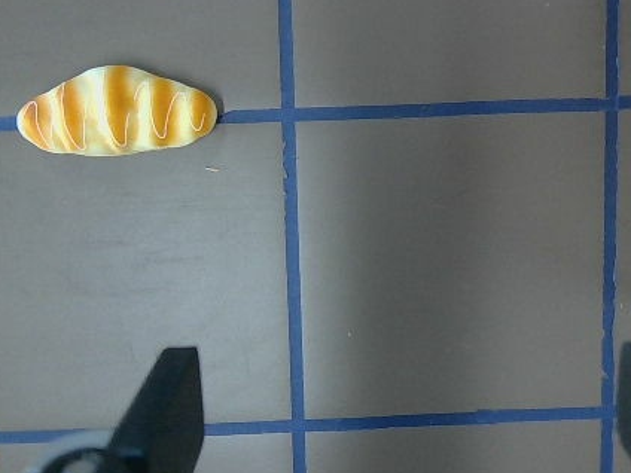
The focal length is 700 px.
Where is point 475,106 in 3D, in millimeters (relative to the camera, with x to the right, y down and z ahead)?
(112, -91, 476)

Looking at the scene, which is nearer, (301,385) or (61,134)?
(61,134)

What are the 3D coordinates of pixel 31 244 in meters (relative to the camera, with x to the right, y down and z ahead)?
(-0.199, 0.005, 0.505)

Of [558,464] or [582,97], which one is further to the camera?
[558,464]

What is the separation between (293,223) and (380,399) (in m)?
0.143

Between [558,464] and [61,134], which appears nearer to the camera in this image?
[61,134]

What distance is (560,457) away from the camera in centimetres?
51.4

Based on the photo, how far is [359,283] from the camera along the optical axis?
50.0 centimetres

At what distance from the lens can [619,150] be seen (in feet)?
1.565

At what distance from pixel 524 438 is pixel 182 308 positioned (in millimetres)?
267

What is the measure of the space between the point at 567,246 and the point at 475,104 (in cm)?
12.1

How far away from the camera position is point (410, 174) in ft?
1.594

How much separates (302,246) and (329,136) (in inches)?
3.16

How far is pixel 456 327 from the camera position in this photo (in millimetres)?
502

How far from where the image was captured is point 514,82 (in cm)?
47.2

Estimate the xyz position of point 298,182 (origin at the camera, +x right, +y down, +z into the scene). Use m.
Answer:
(-0.012, -0.038, 0.490)

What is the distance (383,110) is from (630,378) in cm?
36.3

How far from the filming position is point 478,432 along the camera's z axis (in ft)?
1.686

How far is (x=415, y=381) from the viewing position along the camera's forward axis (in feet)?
1.672

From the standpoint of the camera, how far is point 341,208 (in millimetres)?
492

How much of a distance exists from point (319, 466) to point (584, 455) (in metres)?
0.196
